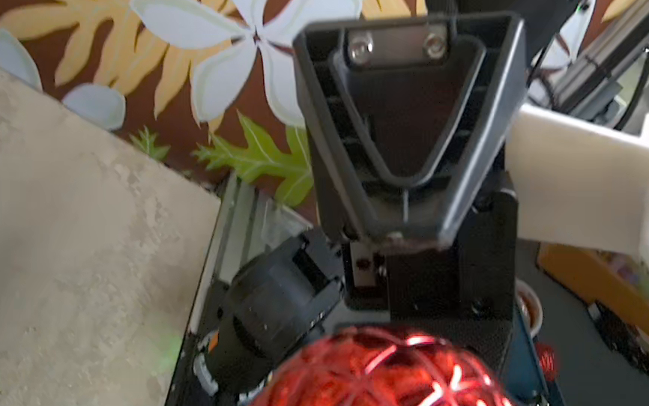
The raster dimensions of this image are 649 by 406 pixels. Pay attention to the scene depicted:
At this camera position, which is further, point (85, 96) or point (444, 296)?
point (85, 96)

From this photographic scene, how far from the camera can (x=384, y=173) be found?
98 mm

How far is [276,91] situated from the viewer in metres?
0.673

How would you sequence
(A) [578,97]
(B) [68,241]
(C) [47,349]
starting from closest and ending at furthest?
(C) [47,349]
(B) [68,241]
(A) [578,97]

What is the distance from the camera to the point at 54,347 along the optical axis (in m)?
0.433

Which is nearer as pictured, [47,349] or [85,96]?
[47,349]

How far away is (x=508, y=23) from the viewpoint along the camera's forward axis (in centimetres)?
12.9

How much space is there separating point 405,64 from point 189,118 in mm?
604

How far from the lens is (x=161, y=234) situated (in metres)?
0.585

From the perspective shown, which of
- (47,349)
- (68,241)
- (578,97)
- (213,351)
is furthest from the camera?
(578,97)

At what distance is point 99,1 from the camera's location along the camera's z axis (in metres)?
0.622

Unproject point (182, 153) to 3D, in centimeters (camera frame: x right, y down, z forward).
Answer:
(-19.3, -6.8, 73.3)

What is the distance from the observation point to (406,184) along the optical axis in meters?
0.095

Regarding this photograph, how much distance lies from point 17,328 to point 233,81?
361 mm

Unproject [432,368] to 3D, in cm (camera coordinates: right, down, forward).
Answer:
(1.7, 2.4, 7.8)

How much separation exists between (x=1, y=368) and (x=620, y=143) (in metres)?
0.428

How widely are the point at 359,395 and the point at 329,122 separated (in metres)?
0.059

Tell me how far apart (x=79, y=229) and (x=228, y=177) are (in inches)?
10.04

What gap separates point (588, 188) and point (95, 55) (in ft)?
2.116

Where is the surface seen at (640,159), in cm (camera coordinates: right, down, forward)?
(9.9, -1.3, 14.7)

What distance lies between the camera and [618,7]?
59.5 centimetres

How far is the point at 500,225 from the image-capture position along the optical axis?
0.541 ft
